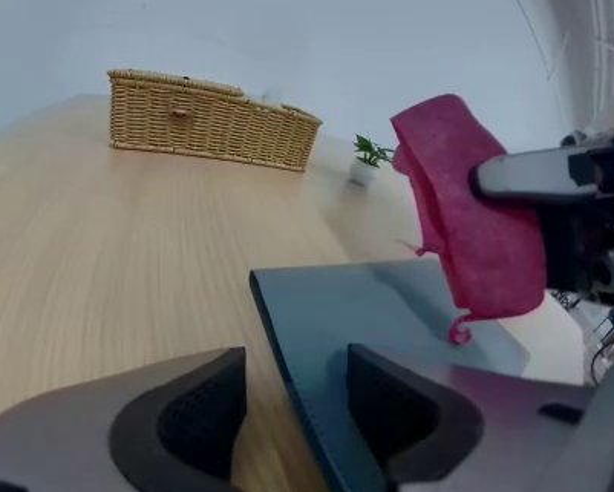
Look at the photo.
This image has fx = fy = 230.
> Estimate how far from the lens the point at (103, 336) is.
9.1 cm
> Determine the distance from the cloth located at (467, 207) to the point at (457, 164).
2.9 cm
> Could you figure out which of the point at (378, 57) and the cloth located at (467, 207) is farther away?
the point at (378, 57)
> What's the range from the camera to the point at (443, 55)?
86.5 cm
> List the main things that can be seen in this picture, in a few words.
Wicker basket, potted plant, cloth, flat blue-grey item, table, robot grippers
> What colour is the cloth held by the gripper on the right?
Pinkish red
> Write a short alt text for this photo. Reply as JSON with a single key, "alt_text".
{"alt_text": "A robot gripper holds up a folded cloth over a table with a flat dark item, a wicker basket and a small potted plant."}
